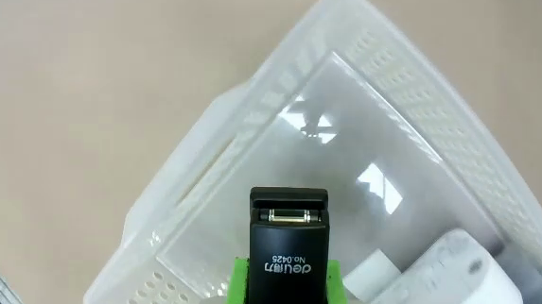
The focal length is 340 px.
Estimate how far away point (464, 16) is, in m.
0.184
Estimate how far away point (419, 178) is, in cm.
21.0
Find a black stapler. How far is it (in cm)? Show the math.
Position in the image: (287, 273)
Edges: (247, 287), (326, 290)
Size in the image = √((326 − 247)² + (290 − 287)²) = 79 px
Real size ≈ 2.8 cm
Depth = focal length × real size ÷ size in the image = 340 × 2.8 ÷ 79 = 12.1 cm
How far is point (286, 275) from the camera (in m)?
0.114
